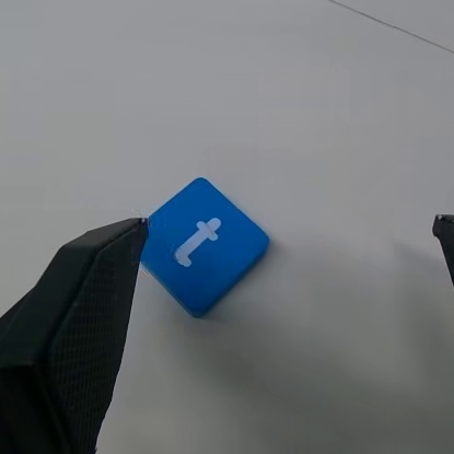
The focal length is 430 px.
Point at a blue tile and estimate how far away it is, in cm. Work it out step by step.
Position in the image: (204, 243)
Opposite edges: (161, 207), (236, 281)
Span in the image = √((236 - 161)² + (281 - 207)²) = 105 px
Actual span ≈ 3.1 cm
Depth = focal length × actual span / span in the image = 430 × 3.1 / 105 = 12.7 cm
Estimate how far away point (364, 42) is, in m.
0.189
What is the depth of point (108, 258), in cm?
7.8
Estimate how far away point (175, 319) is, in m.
0.119
